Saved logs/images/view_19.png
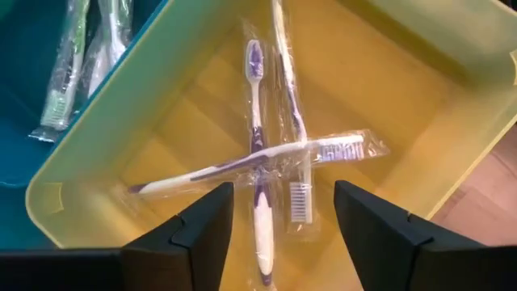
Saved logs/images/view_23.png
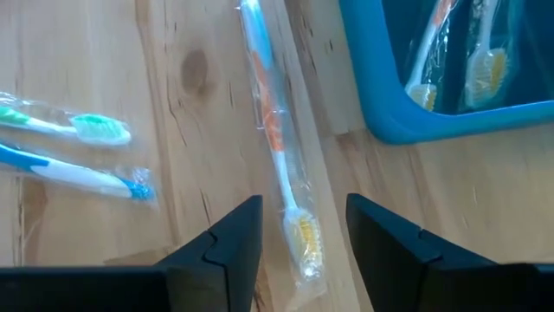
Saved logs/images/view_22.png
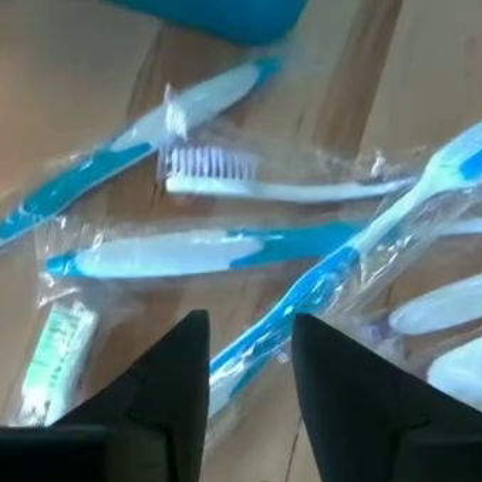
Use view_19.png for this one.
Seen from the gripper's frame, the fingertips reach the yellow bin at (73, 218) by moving 13.7cm left, 5.0cm down and 4.7cm forward.
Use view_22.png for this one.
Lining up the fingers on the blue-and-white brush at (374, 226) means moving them 5.0cm right and 1.0cm up.
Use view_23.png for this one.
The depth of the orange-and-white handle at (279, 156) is 15.6cm.
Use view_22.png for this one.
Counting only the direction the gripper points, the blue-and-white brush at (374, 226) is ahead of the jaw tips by 6.4cm.
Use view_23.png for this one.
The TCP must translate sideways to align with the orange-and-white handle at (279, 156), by 1.3cm left.
